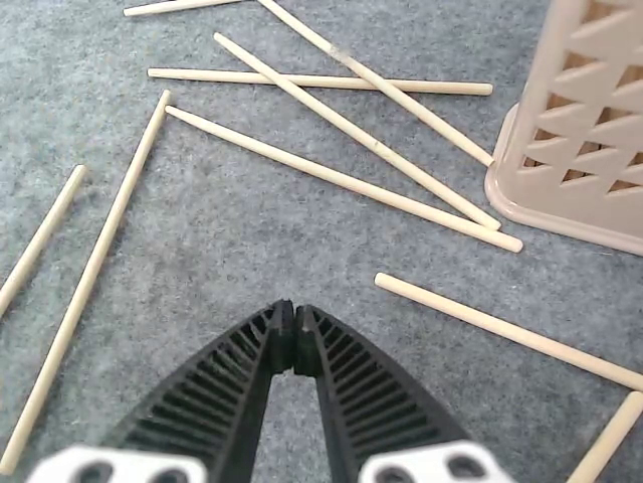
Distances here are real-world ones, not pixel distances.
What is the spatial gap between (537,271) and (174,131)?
0.193 m

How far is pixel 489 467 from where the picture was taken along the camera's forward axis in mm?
71

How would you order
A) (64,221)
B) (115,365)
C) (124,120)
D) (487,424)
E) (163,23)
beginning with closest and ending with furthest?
(487,424), (115,365), (64,221), (124,120), (163,23)

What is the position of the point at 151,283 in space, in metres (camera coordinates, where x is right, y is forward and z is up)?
(-0.080, 0.202, -0.018)

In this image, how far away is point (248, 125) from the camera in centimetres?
24.2

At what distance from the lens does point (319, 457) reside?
6.33 inches

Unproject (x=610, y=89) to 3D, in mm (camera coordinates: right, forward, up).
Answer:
(79, 130, 44)

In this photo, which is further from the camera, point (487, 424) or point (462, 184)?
point (462, 184)

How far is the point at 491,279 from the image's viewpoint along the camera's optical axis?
0.184m

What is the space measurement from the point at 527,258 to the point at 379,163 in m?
0.080

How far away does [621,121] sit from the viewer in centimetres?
13.7

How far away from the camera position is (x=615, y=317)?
0.171 meters

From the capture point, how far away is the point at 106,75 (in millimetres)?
275

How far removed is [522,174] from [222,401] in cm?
14.0

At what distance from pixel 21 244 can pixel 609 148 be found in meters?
0.254

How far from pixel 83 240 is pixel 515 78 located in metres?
0.230

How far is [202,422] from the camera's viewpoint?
84 millimetres

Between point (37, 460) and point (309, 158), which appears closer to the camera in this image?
point (37, 460)

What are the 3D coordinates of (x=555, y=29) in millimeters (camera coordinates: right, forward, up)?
(62, 127, 59)

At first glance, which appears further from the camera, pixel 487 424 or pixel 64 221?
pixel 64 221

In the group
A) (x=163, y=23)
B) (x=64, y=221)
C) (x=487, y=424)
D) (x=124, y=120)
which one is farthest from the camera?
(x=163, y=23)

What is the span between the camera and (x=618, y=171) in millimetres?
154

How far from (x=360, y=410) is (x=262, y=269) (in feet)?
0.389
